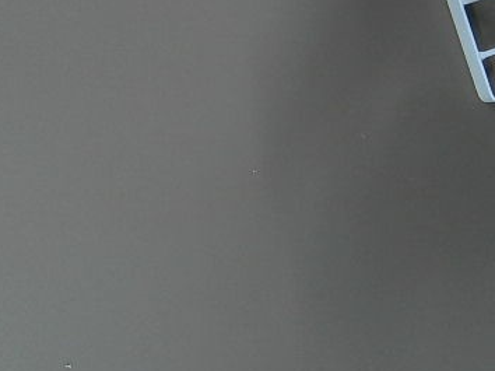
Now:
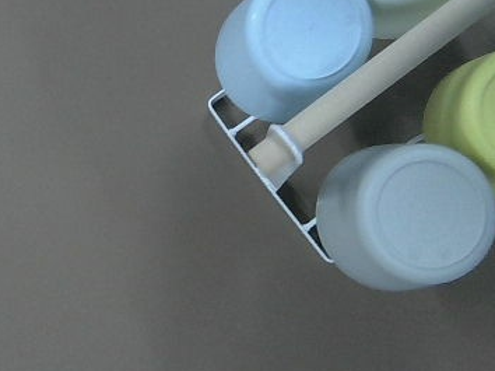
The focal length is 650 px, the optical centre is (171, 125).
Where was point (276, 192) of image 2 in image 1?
[463, 6]
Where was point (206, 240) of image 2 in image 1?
[360, 33]
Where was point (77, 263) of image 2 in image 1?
[204, 10]
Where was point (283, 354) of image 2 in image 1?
[401, 182]
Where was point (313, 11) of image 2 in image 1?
out of view
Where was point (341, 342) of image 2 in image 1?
[467, 189]
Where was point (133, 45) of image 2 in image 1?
out of view
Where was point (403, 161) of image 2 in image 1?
out of view
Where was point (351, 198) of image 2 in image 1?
out of view
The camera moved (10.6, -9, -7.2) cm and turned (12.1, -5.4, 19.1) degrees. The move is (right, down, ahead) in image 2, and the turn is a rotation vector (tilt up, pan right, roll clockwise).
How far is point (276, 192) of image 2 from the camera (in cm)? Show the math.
Match in image 1: (463, 6)
Lens distortion: small
Without the rotation = (463, 6) rotated by (-12.1, 5.4, -19.1) degrees = (494, 40)
Disparity in x = 494 − 276 = 218 px
Pixels from centre = 494 − 171 = 323 px
Depth = (focal length × move right − pixels from centre × move ahead) ÷ disparity = (650 × 10.6 − 323 × (-7.2)) ÷ 218 = (6890 − (-2325.6)) ÷ 218 = 9215.6 ÷ 218 = 42.3 cm
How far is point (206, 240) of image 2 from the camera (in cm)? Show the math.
Match in image 1: (360, 33)
Lens distortion: small
Without the rotation = (360, 33) rotated by (-12.1, 5.4, -19.1) degrees = (405, 100)
Disparity in x = 405 − 206 = 199 px
Pixels from centre = 405 − 171 = 234 px
Depth = (focal length × move right − pixels from centre × move ahead) ÷ disparity = (650 × 10.6 − 234 × (-7.2)) ÷ 199 = (6890 − (-1684.8)) ÷ 199 = 8574.8 ÷ 199 = 43.1 cm
